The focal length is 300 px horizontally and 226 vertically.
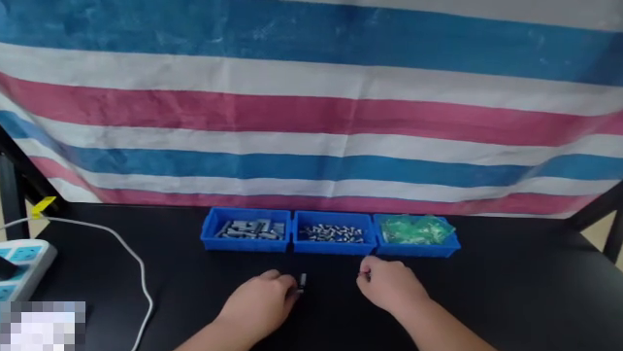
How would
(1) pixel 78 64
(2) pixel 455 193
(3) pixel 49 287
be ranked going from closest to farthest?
(1) pixel 78 64, (3) pixel 49 287, (2) pixel 455 193

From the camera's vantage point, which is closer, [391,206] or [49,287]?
[49,287]

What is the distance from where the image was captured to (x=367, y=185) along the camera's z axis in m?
0.60

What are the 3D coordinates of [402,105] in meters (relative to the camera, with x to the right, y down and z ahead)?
(0.134, -0.133, 0.460)

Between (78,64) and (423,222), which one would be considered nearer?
(78,64)

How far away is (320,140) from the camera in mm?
501

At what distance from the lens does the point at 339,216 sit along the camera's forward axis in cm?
58.8

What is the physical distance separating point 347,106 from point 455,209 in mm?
426

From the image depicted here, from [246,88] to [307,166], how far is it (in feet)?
0.65

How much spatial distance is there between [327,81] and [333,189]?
26.9cm

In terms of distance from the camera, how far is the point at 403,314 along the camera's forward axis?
1.226ft

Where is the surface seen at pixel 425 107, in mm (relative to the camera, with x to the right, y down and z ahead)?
(170, -129, 465)

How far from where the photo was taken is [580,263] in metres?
0.64

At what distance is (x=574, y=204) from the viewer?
706 mm

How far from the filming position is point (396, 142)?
1.661 feet

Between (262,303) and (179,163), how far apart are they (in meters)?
0.34

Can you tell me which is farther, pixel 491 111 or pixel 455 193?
pixel 455 193

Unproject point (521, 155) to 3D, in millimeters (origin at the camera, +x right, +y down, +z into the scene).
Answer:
(368, -44, 535)

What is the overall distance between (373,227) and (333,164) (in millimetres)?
168

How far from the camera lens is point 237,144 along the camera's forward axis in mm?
496

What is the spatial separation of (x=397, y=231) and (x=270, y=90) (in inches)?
14.44

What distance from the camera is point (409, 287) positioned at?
40.4 cm

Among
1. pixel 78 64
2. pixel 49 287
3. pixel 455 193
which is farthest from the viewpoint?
pixel 455 193
